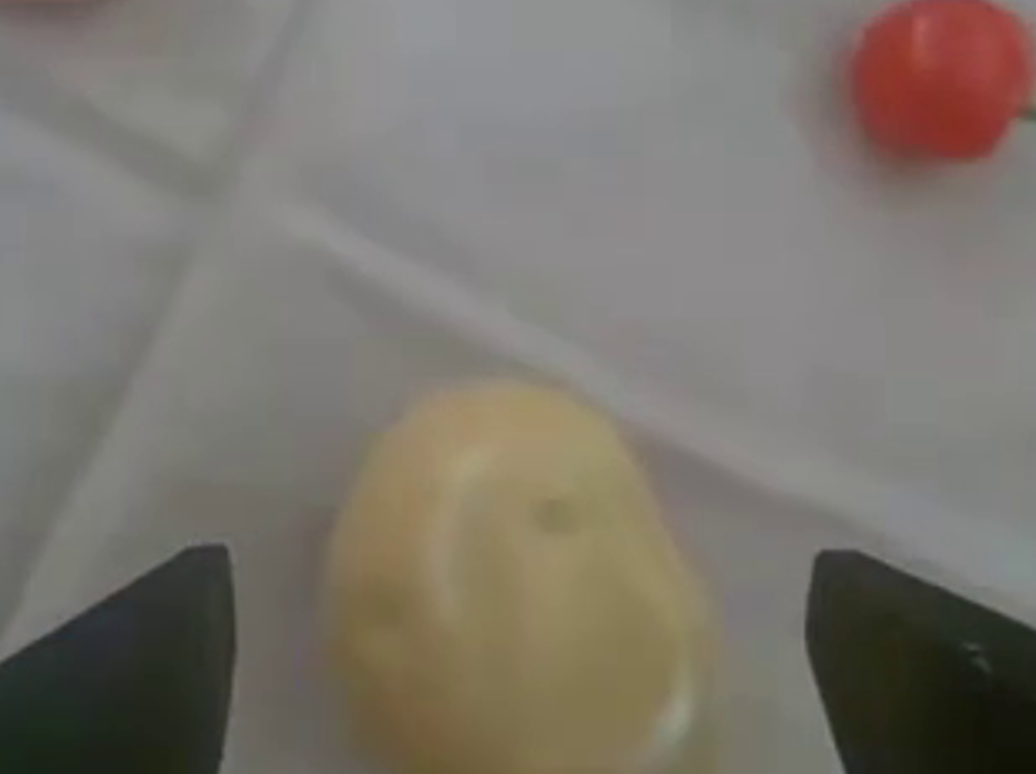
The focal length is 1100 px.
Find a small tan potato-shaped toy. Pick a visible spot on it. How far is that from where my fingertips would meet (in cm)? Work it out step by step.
Where the fingertips would meet: at (504, 617), depth ≈ 10.9 cm
Small tan potato-shaped toy: at (518, 601), depth ≈ 11.6 cm
Forward = object depth − fingertip depth = 11.6 − 10.9 = 0.7 cm
Right of the fingertips ≈ 0.2 cm
Down from the fingertips ≈ 0.0 cm
Distance = √(forward² + right² + down²) = √(0.7² + 0.2² + 0.0²) = 0.7 cm
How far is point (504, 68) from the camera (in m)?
0.16
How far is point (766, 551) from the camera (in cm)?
15.4
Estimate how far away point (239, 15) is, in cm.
15.1
